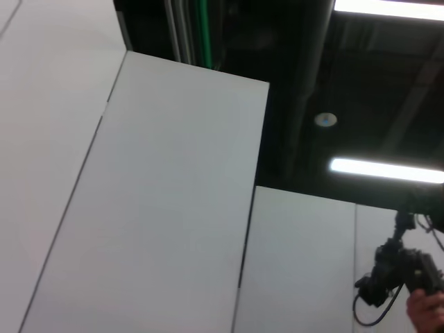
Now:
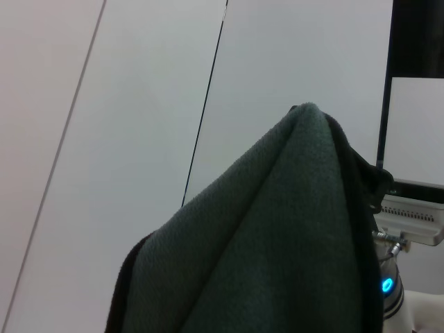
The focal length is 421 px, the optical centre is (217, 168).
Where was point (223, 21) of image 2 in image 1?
[102, 116]
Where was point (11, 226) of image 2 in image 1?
out of view
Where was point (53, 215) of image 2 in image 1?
out of view
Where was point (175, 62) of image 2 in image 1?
[40, 156]
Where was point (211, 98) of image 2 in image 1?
[77, 192]
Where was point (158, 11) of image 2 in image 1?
[30, 103]
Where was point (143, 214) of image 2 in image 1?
out of view
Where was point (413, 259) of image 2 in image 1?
out of view
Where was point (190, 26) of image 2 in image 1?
[64, 119]
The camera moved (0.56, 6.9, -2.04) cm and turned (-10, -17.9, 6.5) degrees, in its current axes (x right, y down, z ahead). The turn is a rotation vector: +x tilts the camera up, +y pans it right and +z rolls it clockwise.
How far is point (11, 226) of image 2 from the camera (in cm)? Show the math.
Match in image 1: out of view, so can't triangulate
Depth by eye: about 51.5 cm
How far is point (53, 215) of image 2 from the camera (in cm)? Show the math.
Match in image 1: out of view, so can't triangulate
Depth by eye: about 57.4 cm
